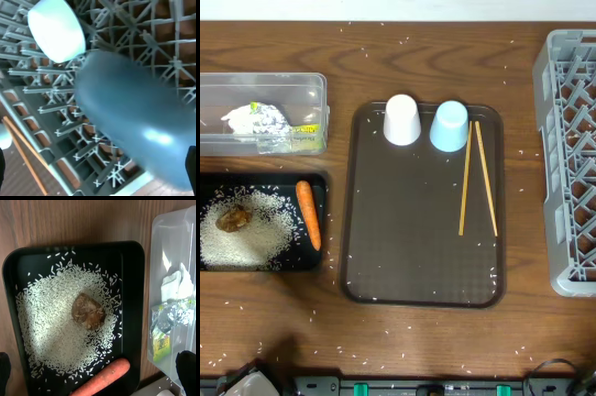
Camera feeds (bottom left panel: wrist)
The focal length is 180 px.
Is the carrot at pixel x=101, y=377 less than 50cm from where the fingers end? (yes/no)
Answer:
Yes
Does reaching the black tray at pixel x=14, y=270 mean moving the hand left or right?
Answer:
Left
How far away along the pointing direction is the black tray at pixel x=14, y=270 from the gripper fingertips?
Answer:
133mm
